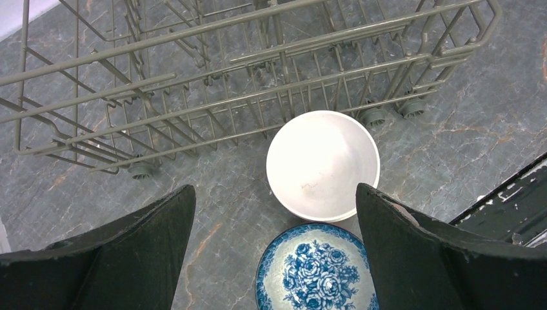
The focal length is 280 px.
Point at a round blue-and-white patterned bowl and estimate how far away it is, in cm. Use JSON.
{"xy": [316, 274], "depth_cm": 30.3}
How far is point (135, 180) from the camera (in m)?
0.42
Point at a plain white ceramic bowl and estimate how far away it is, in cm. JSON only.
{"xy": [322, 161], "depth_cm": 31.7}
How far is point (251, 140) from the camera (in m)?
0.41
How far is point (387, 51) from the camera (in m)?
0.41
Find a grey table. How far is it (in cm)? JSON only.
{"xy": [451, 142], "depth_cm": 36.6}
